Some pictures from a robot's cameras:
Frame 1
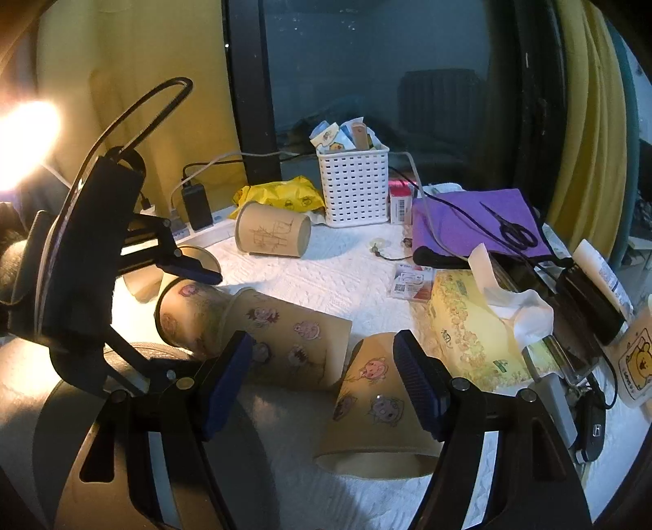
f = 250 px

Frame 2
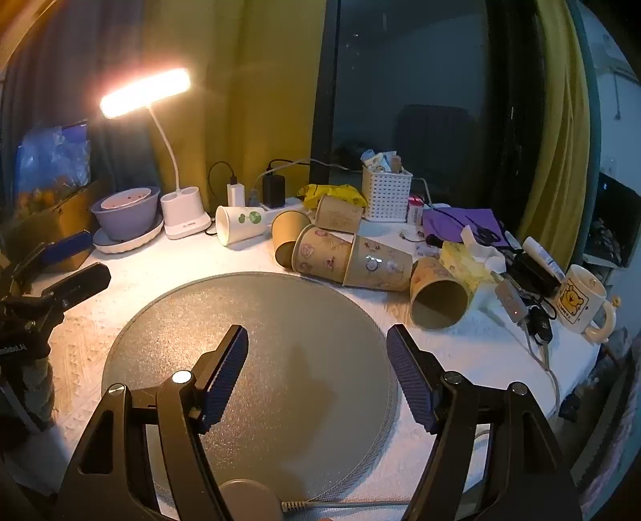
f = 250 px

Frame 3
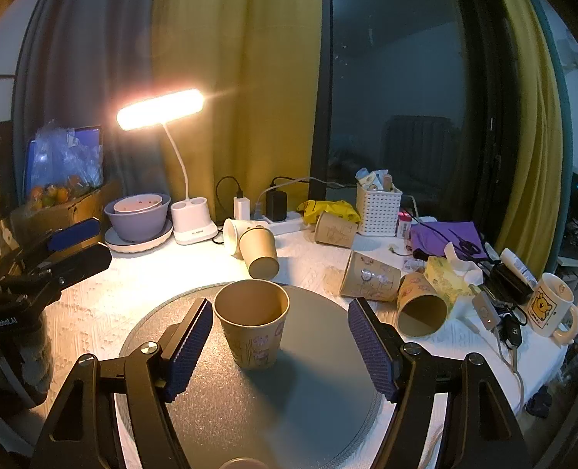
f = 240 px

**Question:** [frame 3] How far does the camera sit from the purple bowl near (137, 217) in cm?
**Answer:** About 42.6cm.

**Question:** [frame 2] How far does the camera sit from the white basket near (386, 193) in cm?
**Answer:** That's 50.7cm.

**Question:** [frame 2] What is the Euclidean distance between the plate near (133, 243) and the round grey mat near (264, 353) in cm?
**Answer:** Close to 35.5cm.

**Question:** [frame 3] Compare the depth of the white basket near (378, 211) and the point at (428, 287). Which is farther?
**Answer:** The white basket near (378, 211) is the farther one.

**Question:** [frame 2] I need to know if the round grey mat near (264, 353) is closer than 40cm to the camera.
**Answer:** yes

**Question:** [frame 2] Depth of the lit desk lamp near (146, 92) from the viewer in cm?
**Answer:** 26.0cm or so.

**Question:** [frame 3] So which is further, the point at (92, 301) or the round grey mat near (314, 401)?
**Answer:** the point at (92, 301)

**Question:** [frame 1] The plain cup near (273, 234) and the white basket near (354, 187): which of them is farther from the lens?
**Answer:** That's the white basket.

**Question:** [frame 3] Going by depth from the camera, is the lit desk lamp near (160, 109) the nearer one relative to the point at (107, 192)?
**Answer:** yes

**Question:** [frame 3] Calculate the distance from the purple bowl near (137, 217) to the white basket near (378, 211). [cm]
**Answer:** My estimate is 54.1cm.

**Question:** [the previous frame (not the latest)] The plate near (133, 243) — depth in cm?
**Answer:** Approximately 37.4cm.

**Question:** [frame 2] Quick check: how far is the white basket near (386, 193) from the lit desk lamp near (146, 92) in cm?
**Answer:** Looks like 51.7cm.

